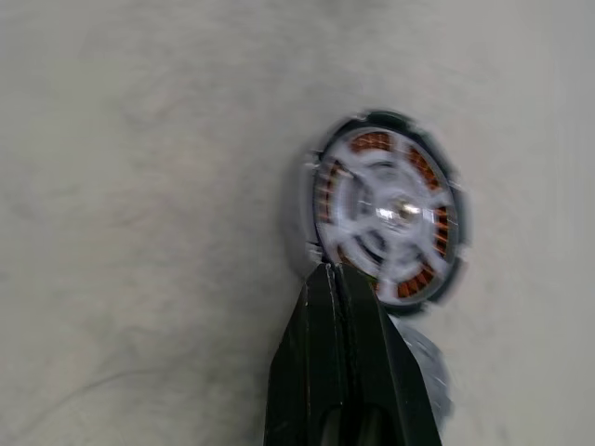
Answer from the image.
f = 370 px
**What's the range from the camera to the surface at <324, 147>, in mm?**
roughly 134 millimetres

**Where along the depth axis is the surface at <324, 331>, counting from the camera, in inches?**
roughly 2.8 inches

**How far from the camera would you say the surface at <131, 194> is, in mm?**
roughly 109 millimetres

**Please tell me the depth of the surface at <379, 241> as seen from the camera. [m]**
roughly 0.133 metres

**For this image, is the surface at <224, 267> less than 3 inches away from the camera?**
no

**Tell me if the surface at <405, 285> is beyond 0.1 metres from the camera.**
yes

